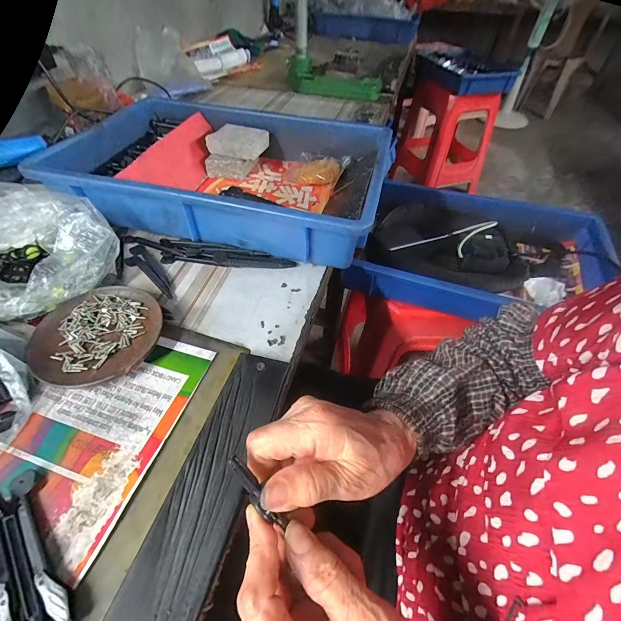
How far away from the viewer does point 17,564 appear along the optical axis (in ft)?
0.666

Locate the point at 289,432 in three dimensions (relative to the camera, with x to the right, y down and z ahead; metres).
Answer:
(-0.013, 0.073, 0.195)

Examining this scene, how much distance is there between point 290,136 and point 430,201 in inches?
12.28

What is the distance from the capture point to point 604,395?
192mm

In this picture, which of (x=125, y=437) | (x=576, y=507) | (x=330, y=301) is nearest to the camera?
(x=576, y=507)

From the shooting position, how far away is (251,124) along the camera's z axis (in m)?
0.584

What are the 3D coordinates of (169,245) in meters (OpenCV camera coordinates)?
(-0.180, -0.084, 0.418)

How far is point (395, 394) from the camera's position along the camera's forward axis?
0.877ft

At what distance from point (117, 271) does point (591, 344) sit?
18.41 inches

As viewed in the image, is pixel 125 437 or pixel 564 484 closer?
pixel 564 484

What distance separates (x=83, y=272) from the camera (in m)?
0.351

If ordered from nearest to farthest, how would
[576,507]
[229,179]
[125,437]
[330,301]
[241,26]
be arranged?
[576,507], [125,437], [229,179], [330,301], [241,26]

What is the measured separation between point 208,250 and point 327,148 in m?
0.307

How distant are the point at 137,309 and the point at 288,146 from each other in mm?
408

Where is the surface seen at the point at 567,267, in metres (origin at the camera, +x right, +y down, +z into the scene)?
(0.492, -0.083, 0.624)

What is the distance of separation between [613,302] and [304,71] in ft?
3.640

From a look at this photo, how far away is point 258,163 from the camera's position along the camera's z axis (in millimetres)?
603

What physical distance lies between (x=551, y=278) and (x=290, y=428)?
595mm

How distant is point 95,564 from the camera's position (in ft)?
0.688

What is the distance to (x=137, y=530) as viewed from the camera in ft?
0.733

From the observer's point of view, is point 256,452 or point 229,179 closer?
point 256,452

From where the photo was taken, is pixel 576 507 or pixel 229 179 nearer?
pixel 576 507

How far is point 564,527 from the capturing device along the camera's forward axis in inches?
7.18
